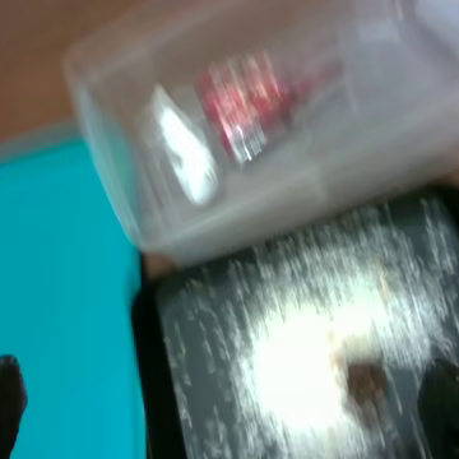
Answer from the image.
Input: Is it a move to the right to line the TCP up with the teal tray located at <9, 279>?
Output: Nope
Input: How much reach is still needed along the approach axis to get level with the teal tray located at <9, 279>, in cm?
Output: 28.9
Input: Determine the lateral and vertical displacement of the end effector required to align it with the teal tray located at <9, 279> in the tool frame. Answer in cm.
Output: 21.8 to the left, 15.3 down
